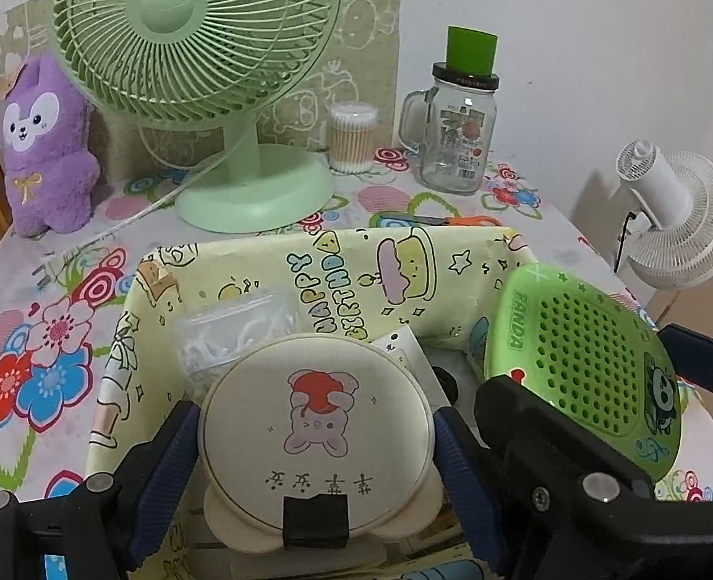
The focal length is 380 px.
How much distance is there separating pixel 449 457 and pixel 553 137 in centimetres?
65.7

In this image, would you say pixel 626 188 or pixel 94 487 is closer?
pixel 94 487

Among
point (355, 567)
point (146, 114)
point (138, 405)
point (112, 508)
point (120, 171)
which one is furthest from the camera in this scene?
point (120, 171)

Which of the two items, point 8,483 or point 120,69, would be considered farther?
point 120,69

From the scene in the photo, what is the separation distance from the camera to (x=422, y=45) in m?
0.42

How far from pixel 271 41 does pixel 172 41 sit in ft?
0.21

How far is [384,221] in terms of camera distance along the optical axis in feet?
1.20

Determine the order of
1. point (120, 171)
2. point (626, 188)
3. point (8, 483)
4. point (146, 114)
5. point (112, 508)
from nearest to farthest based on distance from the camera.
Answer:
point (112, 508), point (8, 483), point (146, 114), point (120, 171), point (626, 188)

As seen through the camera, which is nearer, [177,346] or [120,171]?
[177,346]

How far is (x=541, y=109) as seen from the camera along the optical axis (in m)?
0.53

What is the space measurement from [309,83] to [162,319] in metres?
0.38

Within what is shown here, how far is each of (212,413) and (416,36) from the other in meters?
0.50

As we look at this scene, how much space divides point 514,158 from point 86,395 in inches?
26.08

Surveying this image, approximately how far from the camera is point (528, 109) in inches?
20.62

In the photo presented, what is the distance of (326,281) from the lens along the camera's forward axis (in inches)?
7.40

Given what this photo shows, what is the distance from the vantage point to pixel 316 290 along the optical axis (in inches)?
7.44

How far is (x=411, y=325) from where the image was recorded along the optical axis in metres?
0.22

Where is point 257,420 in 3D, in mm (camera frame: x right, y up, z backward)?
(-30, -40, -108)

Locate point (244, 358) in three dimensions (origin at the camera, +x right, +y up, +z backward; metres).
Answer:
(-0.038, -0.023, -0.123)

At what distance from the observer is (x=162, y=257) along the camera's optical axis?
6.35 inches

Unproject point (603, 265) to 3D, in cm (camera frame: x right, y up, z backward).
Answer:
(27.0, 3.0, -35.0)

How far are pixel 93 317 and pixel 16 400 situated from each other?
0.318 ft

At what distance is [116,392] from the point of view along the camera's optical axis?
111 millimetres
